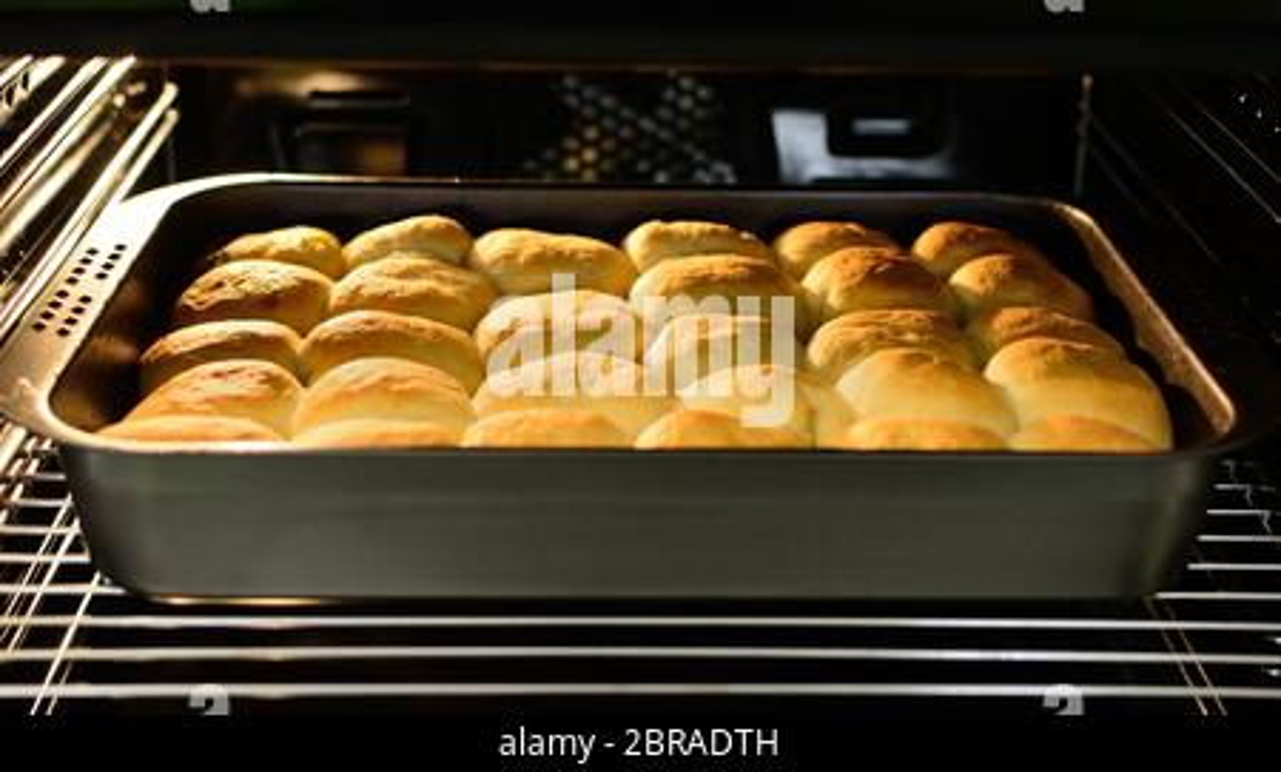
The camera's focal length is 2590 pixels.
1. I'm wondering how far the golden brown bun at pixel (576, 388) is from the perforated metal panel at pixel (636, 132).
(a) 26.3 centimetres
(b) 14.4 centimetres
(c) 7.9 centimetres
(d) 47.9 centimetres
d
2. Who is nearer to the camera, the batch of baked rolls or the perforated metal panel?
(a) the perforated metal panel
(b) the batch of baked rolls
b
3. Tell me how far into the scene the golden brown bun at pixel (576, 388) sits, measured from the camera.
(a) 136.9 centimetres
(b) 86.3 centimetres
b
